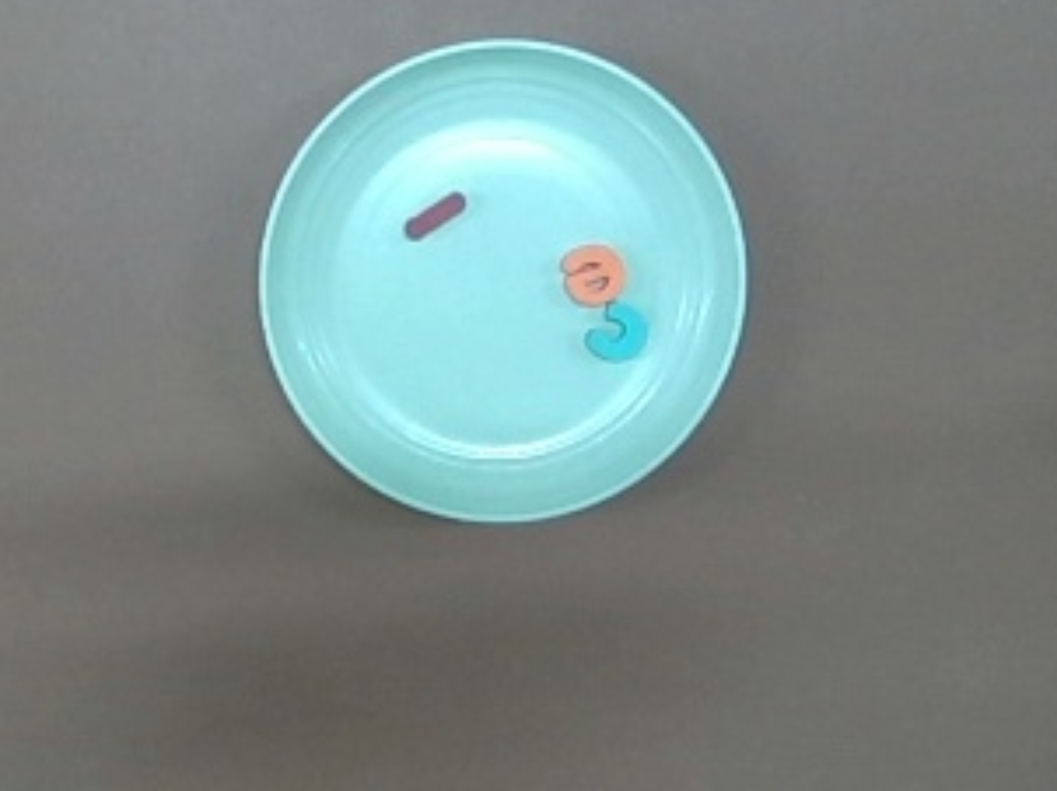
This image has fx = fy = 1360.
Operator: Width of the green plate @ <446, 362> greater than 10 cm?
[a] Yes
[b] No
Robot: a
